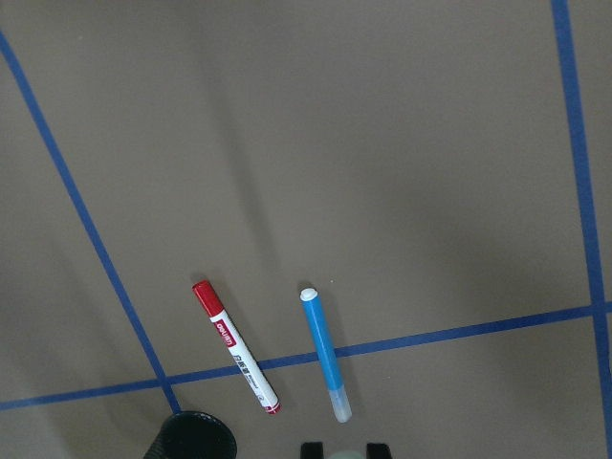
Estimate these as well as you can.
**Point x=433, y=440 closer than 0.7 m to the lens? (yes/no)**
yes

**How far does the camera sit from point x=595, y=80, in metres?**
0.30 m

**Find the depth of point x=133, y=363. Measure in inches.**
17 in

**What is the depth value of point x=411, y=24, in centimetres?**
30 cm

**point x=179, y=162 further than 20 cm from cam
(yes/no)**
yes

